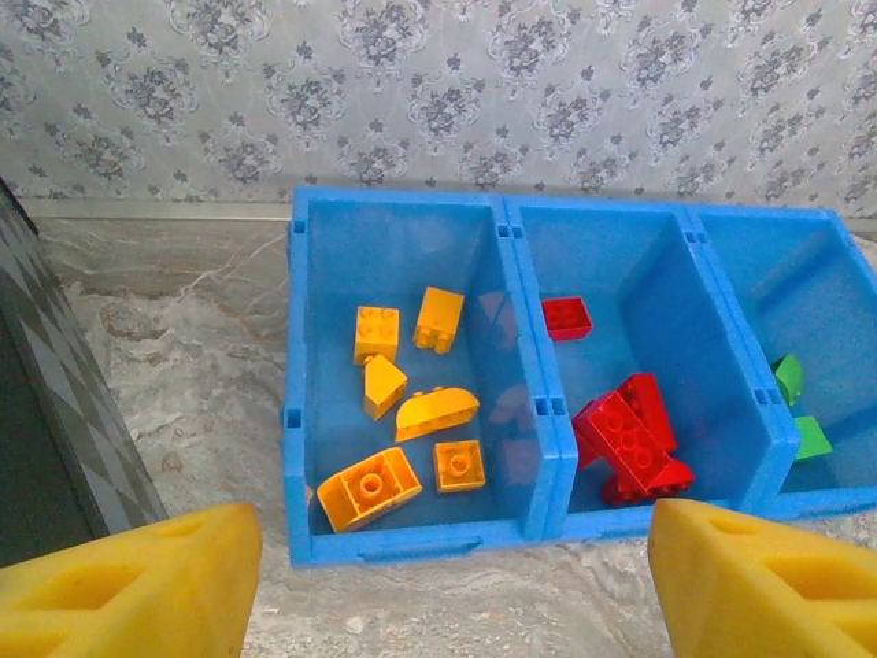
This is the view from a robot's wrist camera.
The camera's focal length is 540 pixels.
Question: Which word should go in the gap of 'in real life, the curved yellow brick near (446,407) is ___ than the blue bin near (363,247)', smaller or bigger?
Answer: smaller

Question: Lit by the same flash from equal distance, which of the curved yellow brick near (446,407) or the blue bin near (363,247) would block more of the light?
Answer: the blue bin

